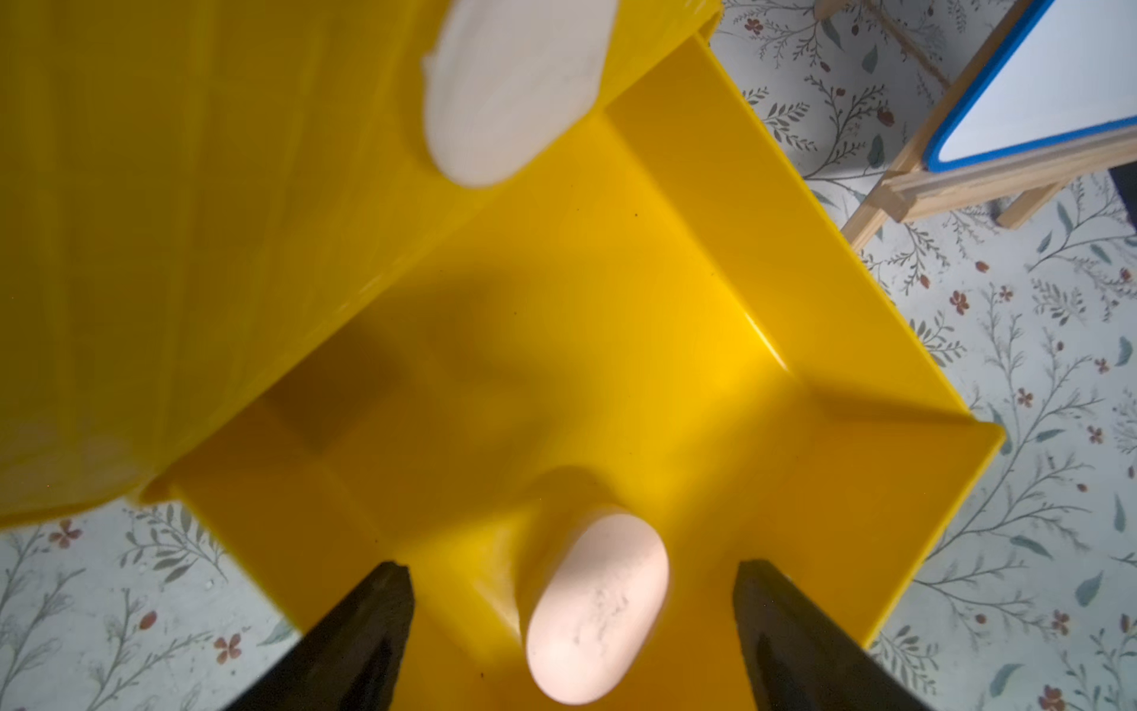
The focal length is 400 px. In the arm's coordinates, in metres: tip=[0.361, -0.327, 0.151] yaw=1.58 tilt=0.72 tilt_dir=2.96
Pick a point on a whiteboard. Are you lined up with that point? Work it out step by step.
Whiteboard: at (1020, 112)
Spot straight below the gripper: (539, 530)
Error right in the image: about 0.228 m
Error up in the image: about 0.180 m
Image right, in the arm's axes = (cos(yaw), sin(yaw)) = (cos(1.58), sin(1.58)) = (-0.009, 1.000)
Image up, in the arm's axes = (-sin(yaw), cos(yaw)) = (-1.000, -0.009)
Move = error right * image right + error up * image up = 0.228 * (-0.009, 1.000) + 0.180 * (-1.000, -0.009) = (-0.182, 0.226) m
Target = tip + move = (0.361, -0.327) + (-0.182, 0.226) = (0.179, -0.101) m
Distance to move = sqrt((-0.182)^2 + 0.226^2) = 0.290 m
Lined up (within 0.02 m)? 0.290 >= 0.02, so no
